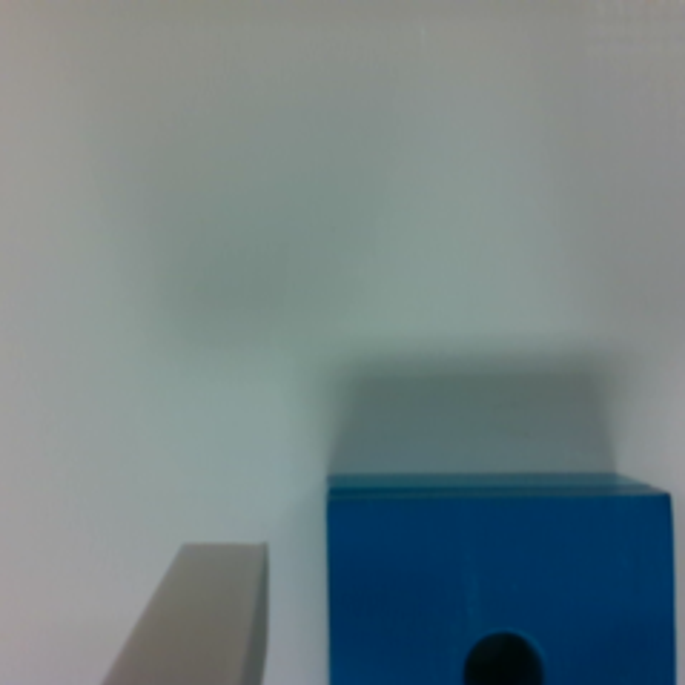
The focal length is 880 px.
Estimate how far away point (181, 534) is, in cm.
20.0
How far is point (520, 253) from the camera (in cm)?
20.1
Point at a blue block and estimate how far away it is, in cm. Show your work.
Location: (474, 580)
Opposite edges: (331, 581), (672, 581)
Apparent size = 672 - 331 = 341 px
Physical size ~ 6.6 cm
Distance = focal length * physical size / apparent size = 880 * 6.6 / 341 = 17.0 cm
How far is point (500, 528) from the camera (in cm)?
17.2
